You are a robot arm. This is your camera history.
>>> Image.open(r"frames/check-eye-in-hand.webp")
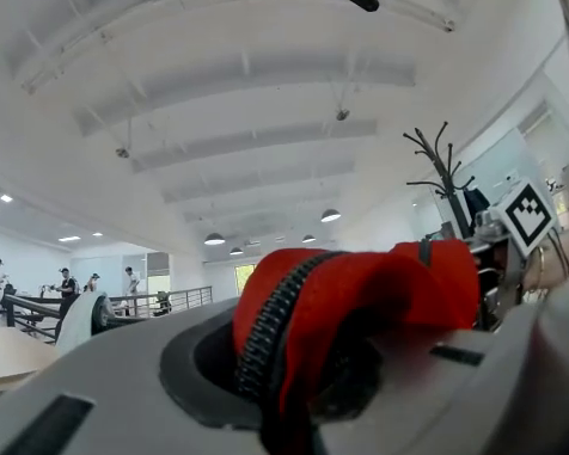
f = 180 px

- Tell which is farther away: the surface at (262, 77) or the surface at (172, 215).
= surface at (172, 215)
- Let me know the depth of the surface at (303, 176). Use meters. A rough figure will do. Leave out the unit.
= 4.9
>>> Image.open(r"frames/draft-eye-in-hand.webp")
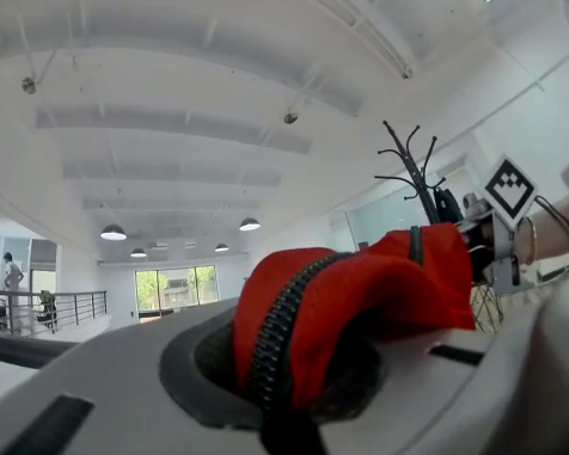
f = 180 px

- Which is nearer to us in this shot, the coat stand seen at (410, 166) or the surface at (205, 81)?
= coat stand seen at (410, 166)
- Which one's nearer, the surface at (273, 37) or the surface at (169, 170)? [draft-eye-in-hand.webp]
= surface at (273, 37)
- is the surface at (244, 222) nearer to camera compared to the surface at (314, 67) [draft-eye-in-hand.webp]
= No.
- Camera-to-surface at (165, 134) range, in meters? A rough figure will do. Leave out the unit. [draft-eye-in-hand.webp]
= 2.6
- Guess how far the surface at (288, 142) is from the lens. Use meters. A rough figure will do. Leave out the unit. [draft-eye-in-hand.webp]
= 3.8
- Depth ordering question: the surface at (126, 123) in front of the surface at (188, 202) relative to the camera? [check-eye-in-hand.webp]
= Yes.
